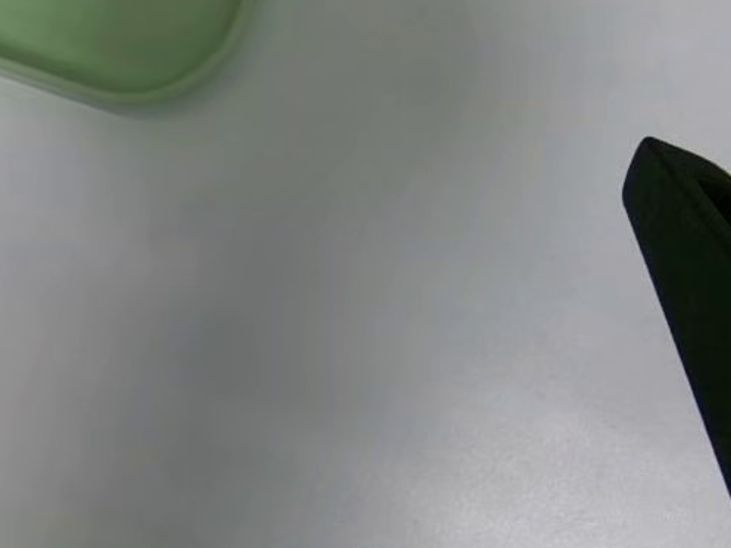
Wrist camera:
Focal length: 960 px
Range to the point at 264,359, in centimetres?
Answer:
27.3 centimetres
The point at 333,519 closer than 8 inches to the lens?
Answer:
No
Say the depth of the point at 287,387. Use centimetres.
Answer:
27.3 centimetres
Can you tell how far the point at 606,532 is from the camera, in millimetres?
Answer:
271 millimetres
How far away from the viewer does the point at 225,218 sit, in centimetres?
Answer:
27.0 centimetres
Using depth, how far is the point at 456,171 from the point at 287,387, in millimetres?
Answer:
76 millimetres
